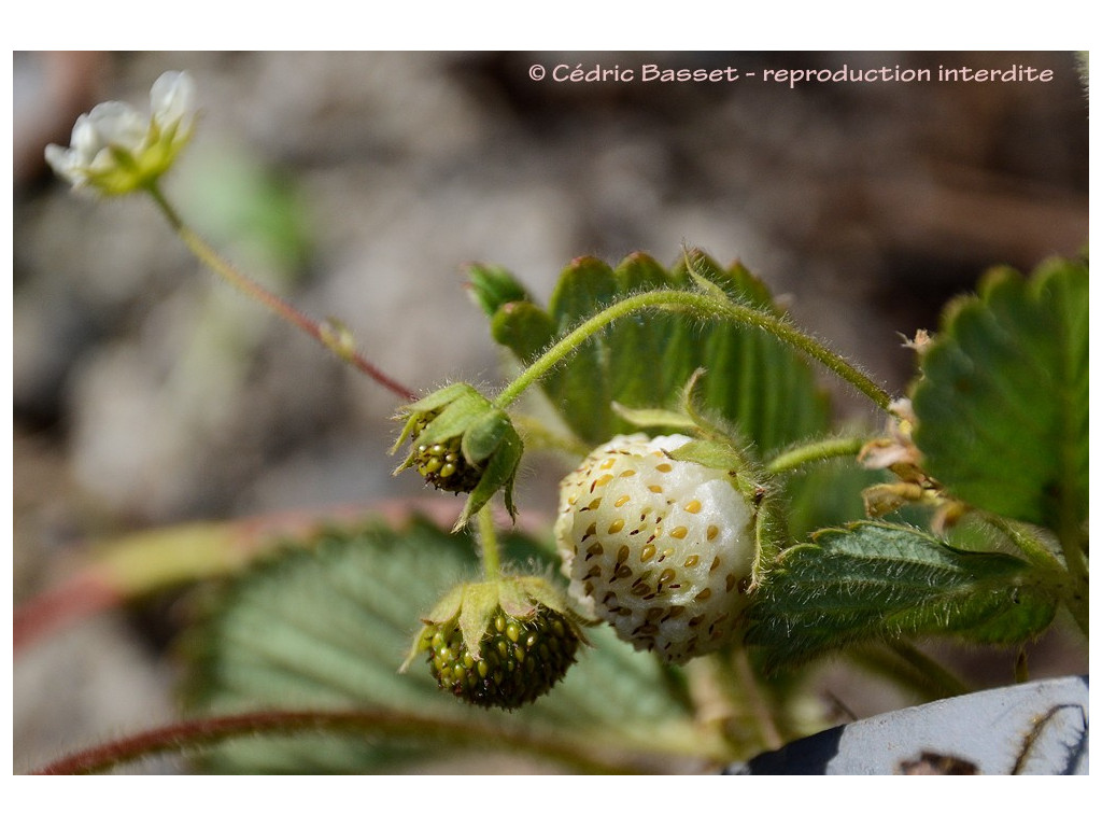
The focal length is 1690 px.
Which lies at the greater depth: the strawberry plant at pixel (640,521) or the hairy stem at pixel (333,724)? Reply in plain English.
The hairy stem is deeper.
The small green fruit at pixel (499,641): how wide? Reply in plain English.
Probably around 1.0 cm.
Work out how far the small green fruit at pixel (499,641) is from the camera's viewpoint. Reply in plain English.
It's roughly 9.9 cm from the lens.
